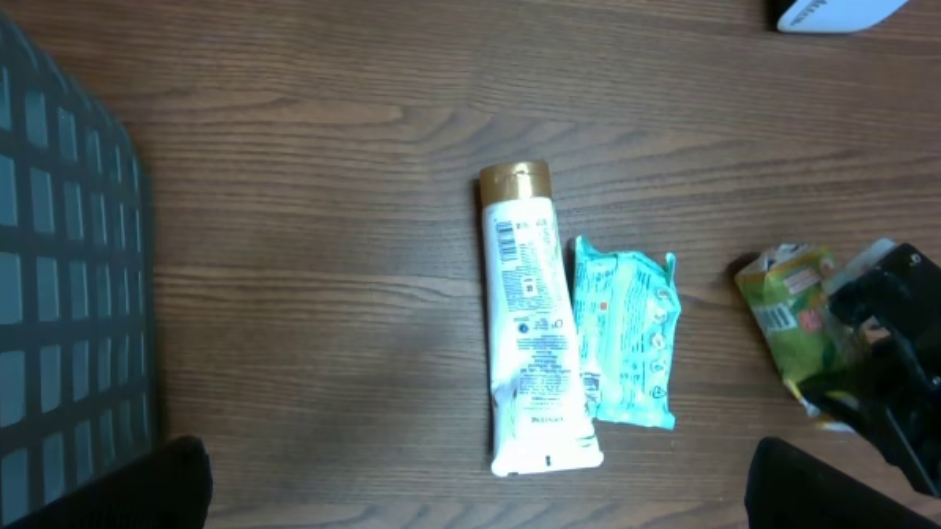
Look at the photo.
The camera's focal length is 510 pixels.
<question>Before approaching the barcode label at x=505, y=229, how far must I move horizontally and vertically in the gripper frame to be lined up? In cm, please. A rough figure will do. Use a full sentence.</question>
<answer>Aligning the claw with the barcode label at x=505, y=229 in the gripper's own frame takes 2 centimeters right and 4 centimeters down.</answer>
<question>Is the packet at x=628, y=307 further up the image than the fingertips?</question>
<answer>Yes.</answer>
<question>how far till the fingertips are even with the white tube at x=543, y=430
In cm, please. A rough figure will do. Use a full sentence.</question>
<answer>Moving straight along its axis, the tool tip reaches the level of the white tube at x=543, y=430 after 19 centimeters.</answer>
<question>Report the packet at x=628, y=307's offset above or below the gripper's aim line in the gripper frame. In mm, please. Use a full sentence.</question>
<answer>For the arm to point straight at the packet at x=628, y=307, its up/down shift in the gripper's frame is 99 millimeters down.</answer>
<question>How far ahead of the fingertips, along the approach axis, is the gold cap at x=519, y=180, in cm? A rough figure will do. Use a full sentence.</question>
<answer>The fingertips would come level with the gold cap at x=519, y=180 after a forward move of 26 centimeters.</answer>
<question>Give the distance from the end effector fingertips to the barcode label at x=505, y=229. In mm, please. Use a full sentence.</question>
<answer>The gap between the jaw tips and the barcode label at x=505, y=229 is about 248 millimeters.</answer>
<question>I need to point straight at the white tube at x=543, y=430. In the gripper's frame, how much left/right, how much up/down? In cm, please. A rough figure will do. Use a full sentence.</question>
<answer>To center the white tube at x=543, y=430 on the tool axis, the gripper moves 5 centimeters right and 16 centimeters down.</answer>
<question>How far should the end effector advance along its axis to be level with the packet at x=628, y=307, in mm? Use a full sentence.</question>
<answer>Measured along the approach axis, the fingertips are short of the packet at x=628, y=307 by 242 millimeters.</answer>
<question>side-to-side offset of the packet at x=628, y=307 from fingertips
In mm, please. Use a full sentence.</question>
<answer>Measured sideways from the fingers, the position of the packet at x=628, y=307 is 110 millimeters right.</answer>
